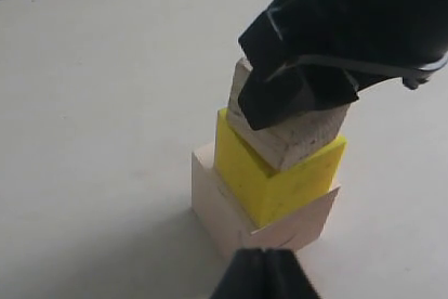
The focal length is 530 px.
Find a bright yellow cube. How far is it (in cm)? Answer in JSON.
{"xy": [271, 193], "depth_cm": 32.4}
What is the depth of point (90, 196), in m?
0.447
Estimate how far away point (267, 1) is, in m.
0.632
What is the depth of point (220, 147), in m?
0.351
